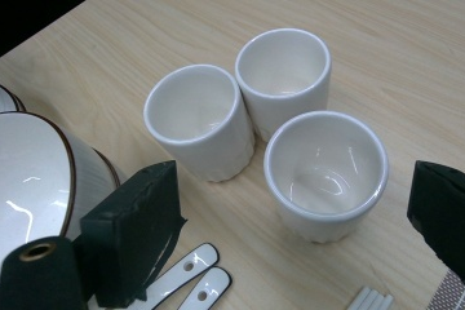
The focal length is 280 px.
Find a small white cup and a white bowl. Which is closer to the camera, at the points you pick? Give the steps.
Small white cup: pixel (326, 162), depth: about 19.7 cm
White bowl: pixel (56, 177), depth: about 16.3 cm
Depths: 16.3 < 19.7
Closer: white bowl
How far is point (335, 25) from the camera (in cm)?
28.8
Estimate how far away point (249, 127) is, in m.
0.201
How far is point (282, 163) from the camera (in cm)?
16.7
